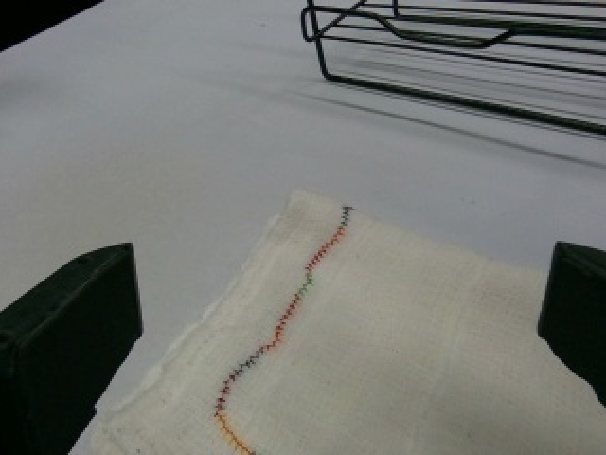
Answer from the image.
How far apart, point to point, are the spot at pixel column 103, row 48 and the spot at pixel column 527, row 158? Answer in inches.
18.1
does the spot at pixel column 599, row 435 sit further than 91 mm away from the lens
yes
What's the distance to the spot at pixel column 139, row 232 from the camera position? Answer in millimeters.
232
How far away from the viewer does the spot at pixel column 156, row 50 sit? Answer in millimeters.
426
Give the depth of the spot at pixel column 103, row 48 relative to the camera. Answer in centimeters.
46.4
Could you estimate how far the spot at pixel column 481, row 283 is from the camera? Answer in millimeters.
167
